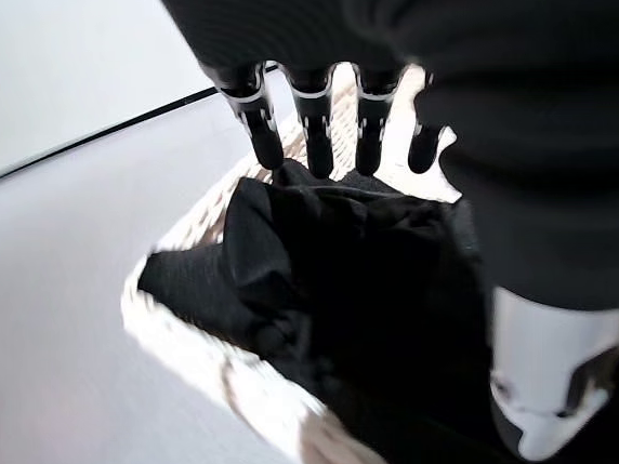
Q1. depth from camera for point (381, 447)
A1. 13.7 cm

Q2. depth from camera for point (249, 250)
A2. 17.6 cm

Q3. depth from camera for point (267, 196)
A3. 18.2 cm

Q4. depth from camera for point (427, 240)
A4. 17.9 cm

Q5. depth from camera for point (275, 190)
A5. 18.4 cm

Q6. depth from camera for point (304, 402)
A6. 15.4 cm

